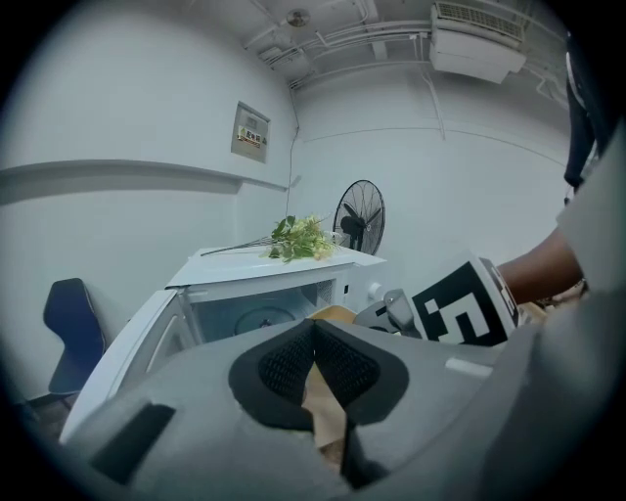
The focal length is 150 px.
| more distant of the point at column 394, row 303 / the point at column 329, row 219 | The point at column 329, row 219. |
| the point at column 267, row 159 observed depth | 1.42 metres. |
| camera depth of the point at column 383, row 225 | 1.43 metres. |
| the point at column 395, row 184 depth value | 1.33 metres. |
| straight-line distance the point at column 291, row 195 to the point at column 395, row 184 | 1.22 metres. |
